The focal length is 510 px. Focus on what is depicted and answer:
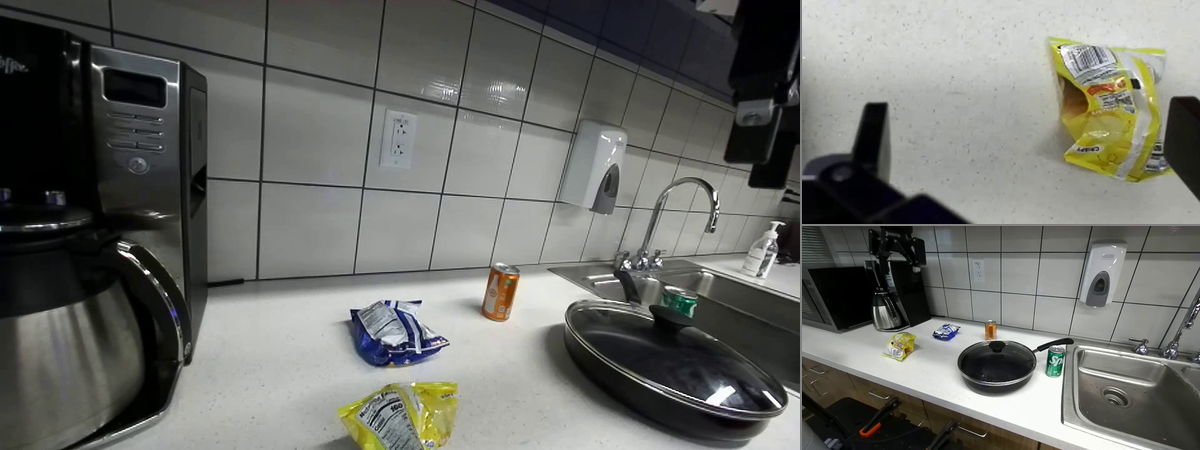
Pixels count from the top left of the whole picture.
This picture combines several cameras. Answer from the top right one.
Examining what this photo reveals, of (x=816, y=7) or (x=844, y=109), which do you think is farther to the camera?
(x=844, y=109)

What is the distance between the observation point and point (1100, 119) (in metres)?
0.51

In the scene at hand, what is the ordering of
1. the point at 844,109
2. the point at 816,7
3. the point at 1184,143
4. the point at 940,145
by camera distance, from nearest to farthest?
the point at 1184,143 < the point at 816,7 < the point at 844,109 < the point at 940,145

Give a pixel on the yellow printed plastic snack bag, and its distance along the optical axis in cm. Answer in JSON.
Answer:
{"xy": [1107, 117], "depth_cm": 50.4}

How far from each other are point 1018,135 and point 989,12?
131 mm

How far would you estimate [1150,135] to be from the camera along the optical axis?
496 millimetres

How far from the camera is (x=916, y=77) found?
0.49 m

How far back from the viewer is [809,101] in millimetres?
466

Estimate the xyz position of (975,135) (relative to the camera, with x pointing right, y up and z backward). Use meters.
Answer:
(-0.026, -0.023, -0.525)

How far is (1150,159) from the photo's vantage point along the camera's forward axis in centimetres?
50.5

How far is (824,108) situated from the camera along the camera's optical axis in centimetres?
47.2

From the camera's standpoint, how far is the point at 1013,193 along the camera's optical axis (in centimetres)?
55.8

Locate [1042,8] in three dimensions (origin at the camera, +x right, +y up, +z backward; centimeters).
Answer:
(4.0, 10.0, -50.3)

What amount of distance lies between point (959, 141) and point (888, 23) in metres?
0.14

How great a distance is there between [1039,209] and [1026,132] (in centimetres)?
9.0

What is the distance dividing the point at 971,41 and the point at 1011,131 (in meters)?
0.10

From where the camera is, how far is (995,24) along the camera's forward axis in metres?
0.49

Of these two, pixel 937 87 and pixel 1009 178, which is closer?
pixel 937 87
